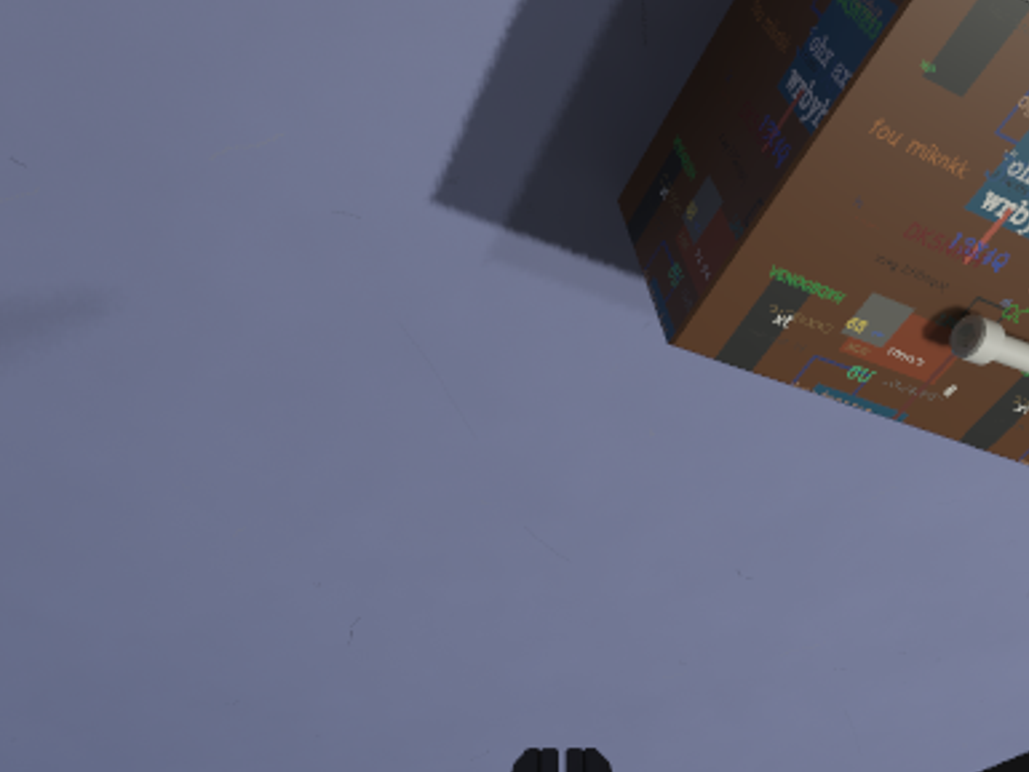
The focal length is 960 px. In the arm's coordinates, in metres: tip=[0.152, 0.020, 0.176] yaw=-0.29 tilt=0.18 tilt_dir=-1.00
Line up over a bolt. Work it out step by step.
Bolt: pixel (992, 343)
Going straight down, the gripper lands at: (471, 132)
Error right in the picture: about 0.098 m
Error up in the picture: about -0.019 m
Picture right, in the arm's axes = (cos(yaw), sin(yaw)) = (cos(-0.29), sin(-0.29)) = (0.958, -0.286)
Picture up, in the arm's axes = (-sin(yaw), cos(yaw)) = (0.286, 0.958)
Move = error right * picture right + error up * picture up = 0.098 * (0.958, -0.286) + (-0.019) * (0.286, 0.958) = (0.088, -0.046) m
New position = tip + move = (0.152, 0.020) + (0.088, -0.046) = (0.240, -0.026) m
Length of the move = sqrt(0.088^2 + (-0.046)^2) = 0.099 m
Lined up before moving (within 0.02 m)? 0.099 >= 0.02, so no
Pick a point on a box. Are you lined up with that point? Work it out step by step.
Box: pixel (944, 199)
Going straight down, the gripper lands at: (471, 132)
Error right in the picture: about 0.084 m
Error up in the picture: about 0.011 m (as if seen from straight overhead; perspective puts the point's pixel below the landing spot)
Picture right, in the arm's axes = (cos(yaw), sin(yaw)) = (cos(-0.29), sin(-0.29)) = (0.958, -0.286)
Picture up, in the arm's axes = (-sin(yaw), cos(yaw)) = (0.286, 0.958)
Move = error right * picture right + error up * picture up = 0.084 * (0.958, -0.286) + 0.011 * (0.286, 0.958) = (0.084, -0.013) m
New position = tip + move = (0.152, 0.020) + (0.084, -0.013) = (0.236, 0.007) m
Length of the move = sqrt(0.084^2 + (-0.013)^2) = 0.085 m
Lined up (within 0.02 m)? 0.085 >= 0.02, so no
